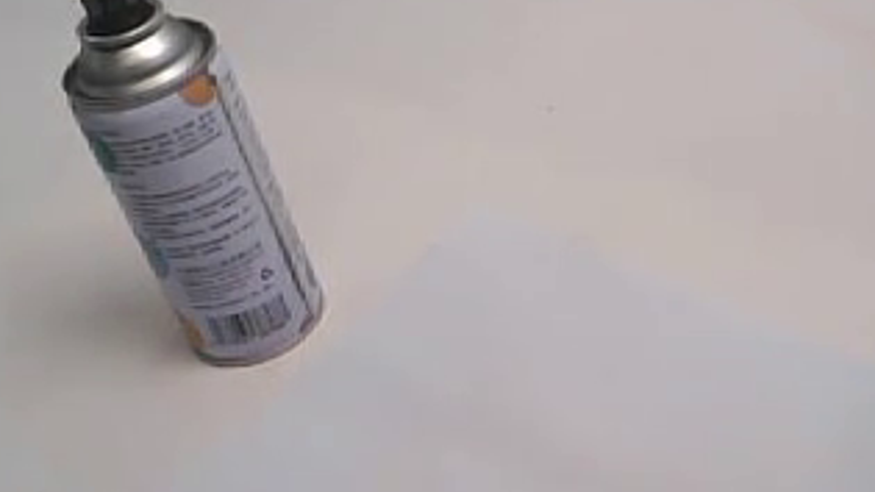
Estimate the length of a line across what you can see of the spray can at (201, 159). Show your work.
True size: about 5.6 cm
Opposite edges: (120, 200), (254, 133)
Size in pixels = sqrt((254 - 120)^2 + (200 - 133)^2) = 150 px
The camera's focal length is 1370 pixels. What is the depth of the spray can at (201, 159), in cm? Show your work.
Depth = focal length * true size / size in pixels = 1370 * 5.6 / 150 = 51.1 cm
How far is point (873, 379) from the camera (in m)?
0.495
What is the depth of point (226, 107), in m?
0.506
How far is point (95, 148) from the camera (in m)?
0.510
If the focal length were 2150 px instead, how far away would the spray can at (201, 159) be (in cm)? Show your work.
Depth = focal length * true size / size in pixels = 2150 * 5.6 / 150 = 80.3 cm
